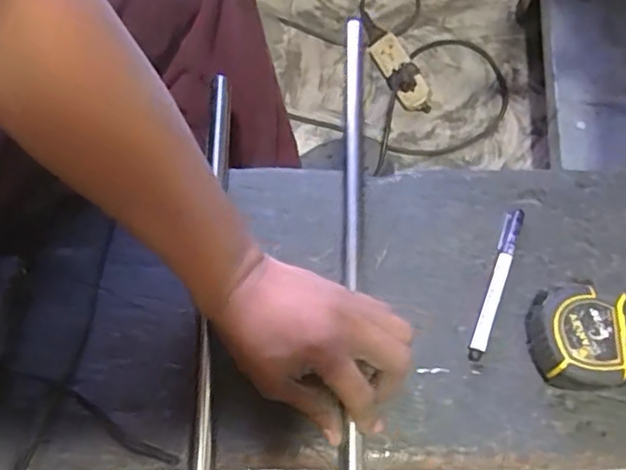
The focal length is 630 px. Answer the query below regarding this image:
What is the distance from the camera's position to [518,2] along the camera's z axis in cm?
111.5

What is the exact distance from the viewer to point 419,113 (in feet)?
3.402

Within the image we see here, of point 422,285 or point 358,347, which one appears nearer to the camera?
point 358,347

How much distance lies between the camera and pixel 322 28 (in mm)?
1101

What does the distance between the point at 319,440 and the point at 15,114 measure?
0.308 meters

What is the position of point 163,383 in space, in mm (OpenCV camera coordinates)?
(-117, 116, 491)

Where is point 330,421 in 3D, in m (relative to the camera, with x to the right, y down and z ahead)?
(0.013, 0.135, 0.455)

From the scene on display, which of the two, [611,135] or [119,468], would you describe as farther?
[611,135]

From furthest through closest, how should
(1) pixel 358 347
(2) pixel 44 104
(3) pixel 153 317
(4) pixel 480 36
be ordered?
(4) pixel 480 36 → (3) pixel 153 317 → (1) pixel 358 347 → (2) pixel 44 104

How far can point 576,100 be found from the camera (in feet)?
2.841

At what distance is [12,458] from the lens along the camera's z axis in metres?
0.459

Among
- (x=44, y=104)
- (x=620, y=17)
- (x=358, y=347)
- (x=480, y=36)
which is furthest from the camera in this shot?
(x=480, y=36)

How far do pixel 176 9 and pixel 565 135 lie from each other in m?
0.566

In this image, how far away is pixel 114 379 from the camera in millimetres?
491

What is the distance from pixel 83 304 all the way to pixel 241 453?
17.6 cm

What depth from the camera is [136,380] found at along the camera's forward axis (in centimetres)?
49.1

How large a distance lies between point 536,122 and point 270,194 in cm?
62.9

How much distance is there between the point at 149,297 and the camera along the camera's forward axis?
1.685ft

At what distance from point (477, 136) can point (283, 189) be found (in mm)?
576

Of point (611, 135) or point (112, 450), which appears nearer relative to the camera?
point (112, 450)

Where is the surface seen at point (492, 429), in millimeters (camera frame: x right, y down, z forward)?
(135, 146, 471)

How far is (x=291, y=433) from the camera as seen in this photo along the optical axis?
0.473m

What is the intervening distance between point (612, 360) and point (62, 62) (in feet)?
1.351
